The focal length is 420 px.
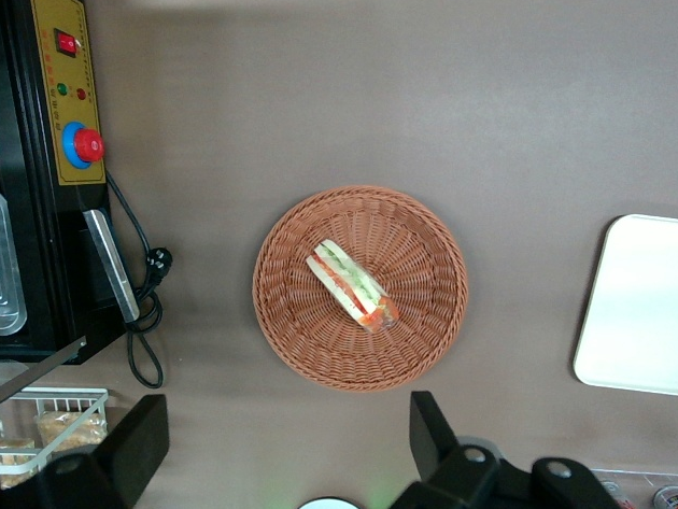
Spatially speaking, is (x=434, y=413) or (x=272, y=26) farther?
(x=272, y=26)

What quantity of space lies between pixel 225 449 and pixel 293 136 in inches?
20.51

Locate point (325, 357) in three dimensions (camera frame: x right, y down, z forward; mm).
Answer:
(-20, 154, 621)

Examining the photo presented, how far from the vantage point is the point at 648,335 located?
621 mm

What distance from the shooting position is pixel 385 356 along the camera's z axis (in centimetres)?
62.1

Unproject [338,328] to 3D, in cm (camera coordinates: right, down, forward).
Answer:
(-0.1, 11.1, 62.5)

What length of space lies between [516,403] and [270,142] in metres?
0.55

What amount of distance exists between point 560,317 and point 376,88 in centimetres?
43.2

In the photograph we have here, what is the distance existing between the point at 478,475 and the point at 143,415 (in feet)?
0.32

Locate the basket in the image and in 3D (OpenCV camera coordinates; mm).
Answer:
[285, 320], at (-78, 97, 614)

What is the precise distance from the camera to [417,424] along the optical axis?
5.31 inches

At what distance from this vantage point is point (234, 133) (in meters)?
0.59

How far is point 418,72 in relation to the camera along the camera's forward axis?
1.849 ft

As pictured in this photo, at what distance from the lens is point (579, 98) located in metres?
0.56

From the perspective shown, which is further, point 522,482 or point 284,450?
point 284,450

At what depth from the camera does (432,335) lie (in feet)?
1.97

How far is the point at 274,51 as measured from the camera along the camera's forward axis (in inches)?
22.29

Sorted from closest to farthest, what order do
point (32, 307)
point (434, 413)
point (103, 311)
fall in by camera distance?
1. point (434, 413)
2. point (32, 307)
3. point (103, 311)
